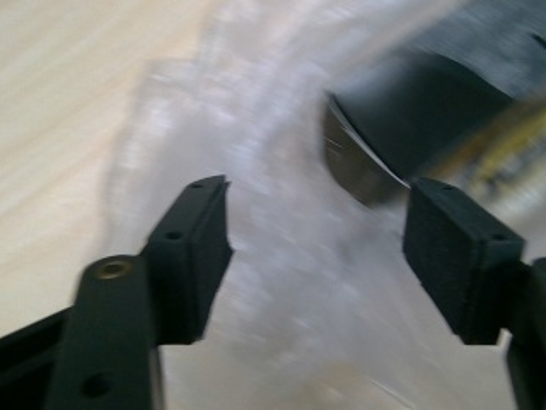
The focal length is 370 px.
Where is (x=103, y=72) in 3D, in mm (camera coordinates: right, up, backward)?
(-93, 73, -208)

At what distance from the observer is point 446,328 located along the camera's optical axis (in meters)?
0.166

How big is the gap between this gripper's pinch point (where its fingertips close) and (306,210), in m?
0.072

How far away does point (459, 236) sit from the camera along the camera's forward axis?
0.264 ft

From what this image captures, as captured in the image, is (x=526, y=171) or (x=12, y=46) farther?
(x=12, y=46)

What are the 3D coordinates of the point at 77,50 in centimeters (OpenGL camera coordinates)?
(-10.9, 8.7, -21.3)

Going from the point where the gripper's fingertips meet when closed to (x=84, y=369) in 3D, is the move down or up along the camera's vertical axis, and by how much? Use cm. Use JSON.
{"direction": "down", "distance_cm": 2.1}

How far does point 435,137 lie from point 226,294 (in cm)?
11.5

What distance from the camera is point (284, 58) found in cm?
20.7

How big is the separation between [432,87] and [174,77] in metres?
0.134

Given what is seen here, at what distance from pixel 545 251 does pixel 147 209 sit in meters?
0.196

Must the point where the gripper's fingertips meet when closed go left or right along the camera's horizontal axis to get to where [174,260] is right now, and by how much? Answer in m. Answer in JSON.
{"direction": "left", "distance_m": 0.036}

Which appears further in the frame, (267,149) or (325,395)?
(267,149)

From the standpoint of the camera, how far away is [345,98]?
0.504ft

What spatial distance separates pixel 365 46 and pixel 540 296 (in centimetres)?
17.6

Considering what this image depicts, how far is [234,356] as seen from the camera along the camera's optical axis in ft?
0.549

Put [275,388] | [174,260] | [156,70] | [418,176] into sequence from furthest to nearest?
[156,70], [275,388], [418,176], [174,260]

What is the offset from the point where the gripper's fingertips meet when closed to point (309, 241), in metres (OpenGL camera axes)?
(0.002, -0.016, -0.069)

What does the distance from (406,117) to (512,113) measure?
47 millimetres

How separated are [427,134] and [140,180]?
13.7 cm

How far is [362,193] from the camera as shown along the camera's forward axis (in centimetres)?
17.4

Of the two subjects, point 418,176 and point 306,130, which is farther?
point 306,130

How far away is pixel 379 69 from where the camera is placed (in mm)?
157

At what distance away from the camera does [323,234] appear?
18.0 centimetres

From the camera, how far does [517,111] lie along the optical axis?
0.152 m

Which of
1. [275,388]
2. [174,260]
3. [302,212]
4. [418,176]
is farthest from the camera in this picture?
[302,212]

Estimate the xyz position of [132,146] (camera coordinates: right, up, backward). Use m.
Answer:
(-0.073, 0.031, -0.196)
